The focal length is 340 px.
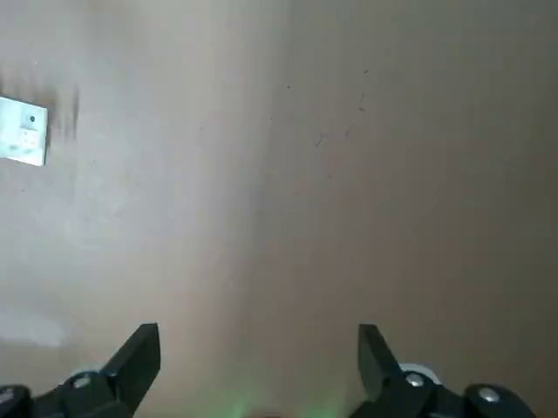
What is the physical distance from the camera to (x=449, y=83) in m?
0.519

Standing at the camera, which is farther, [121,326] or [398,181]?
[121,326]

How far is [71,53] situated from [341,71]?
434 mm

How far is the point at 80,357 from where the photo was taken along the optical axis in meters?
0.666

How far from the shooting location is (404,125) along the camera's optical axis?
0.536 metres

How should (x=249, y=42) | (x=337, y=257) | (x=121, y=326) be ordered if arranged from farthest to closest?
(x=121, y=326) > (x=337, y=257) > (x=249, y=42)

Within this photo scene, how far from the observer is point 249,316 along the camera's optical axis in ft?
2.053

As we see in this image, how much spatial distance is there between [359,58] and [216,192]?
31.3 centimetres

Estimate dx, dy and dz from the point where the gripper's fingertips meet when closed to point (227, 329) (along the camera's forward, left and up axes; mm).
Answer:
(478, 91, -170)

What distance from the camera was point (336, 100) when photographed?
534mm

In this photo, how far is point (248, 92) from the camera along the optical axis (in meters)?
0.540

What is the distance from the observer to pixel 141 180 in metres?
0.581

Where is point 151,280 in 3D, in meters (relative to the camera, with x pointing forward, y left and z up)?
(0.621, 0.238, -0.130)

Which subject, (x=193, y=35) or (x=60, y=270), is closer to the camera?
(x=193, y=35)

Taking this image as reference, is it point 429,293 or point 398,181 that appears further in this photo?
point 429,293

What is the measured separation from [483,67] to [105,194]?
650 millimetres

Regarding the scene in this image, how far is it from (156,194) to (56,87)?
0.237m

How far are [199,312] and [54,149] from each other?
38.3cm

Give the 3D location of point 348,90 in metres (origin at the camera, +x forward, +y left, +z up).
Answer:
(0.530, -0.107, 0.190)

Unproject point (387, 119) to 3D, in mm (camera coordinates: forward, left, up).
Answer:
(536, -171, 145)

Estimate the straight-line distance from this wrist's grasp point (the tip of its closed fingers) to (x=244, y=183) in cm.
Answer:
43.1

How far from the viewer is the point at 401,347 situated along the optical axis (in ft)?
2.039

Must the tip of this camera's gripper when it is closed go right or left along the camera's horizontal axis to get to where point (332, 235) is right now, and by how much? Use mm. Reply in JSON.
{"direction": "right", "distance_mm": 99}

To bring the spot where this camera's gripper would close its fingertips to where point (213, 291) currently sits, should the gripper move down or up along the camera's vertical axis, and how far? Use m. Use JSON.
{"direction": "down", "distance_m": 0.094}

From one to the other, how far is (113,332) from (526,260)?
0.761 metres

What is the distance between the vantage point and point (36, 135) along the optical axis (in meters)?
0.567

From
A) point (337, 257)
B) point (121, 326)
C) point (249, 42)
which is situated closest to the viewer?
point (249, 42)
